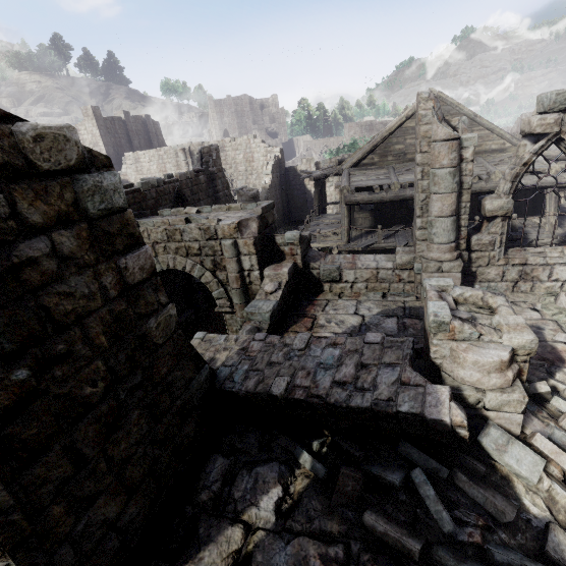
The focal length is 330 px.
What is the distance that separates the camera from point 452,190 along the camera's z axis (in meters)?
7.95

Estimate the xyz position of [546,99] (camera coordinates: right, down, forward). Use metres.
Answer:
(6.12, -4.27, 7.19)

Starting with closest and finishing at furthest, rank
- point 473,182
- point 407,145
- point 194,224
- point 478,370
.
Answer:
point 478,370 → point 194,224 → point 473,182 → point 407,145

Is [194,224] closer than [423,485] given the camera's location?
No

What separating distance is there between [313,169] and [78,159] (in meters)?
32.0

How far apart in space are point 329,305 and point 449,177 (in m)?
4.70

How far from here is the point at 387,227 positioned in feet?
55.3

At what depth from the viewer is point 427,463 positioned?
4.16 metres

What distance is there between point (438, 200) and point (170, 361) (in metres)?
7.28

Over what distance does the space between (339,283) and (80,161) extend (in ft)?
26.8

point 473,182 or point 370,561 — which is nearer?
point 370,561

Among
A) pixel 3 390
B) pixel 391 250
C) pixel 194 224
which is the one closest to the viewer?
pixel 3 390

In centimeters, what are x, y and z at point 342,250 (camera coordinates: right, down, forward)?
(290, -156, 1553)

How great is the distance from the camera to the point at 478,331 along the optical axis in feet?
14.6

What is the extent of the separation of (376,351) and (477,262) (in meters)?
5.86

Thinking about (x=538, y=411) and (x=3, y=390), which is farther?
(x=538, y=411)

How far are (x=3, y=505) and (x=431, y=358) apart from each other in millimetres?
5015

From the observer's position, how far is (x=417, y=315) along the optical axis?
28.2 feet

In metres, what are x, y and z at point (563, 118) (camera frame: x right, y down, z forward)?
(6.47, -3.79, 7.12)

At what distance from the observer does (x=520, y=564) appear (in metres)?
3.29

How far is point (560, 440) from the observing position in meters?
4.34

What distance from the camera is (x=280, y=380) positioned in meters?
5.31

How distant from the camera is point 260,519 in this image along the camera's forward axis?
4471 millimetres
